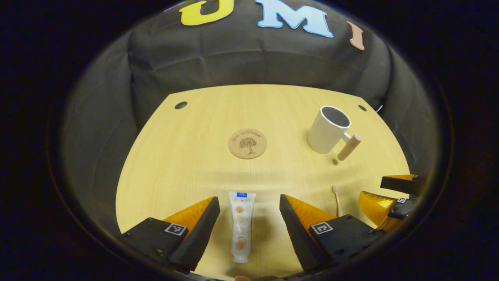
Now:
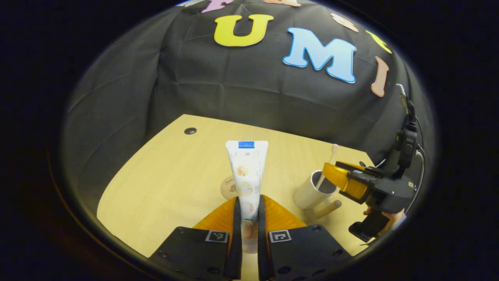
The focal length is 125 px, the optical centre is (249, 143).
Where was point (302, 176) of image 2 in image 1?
[309, 119]
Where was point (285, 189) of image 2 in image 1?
[296, 133]
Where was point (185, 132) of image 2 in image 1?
[176, 107]
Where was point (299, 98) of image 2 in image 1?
[282, 52]
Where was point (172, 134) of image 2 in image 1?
[163, 114]
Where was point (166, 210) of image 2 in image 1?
[179, 188]
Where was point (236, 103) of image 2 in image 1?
[220, 69]
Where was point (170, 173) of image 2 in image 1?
[172, 148]
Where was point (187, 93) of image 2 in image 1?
[167, 74]
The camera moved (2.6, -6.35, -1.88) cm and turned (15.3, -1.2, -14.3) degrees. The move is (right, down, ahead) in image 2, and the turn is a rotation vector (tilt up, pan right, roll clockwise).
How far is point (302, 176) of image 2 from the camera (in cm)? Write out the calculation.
Match in image 1: (309, 119)
Lens distortion: too large to triangulate
Depth by eye: about 41.4 cm
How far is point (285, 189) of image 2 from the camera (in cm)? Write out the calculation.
Match in image 1: (296, 133)
Lens distortion: too large to triangulate
Depth by eye: about 35.8 cm
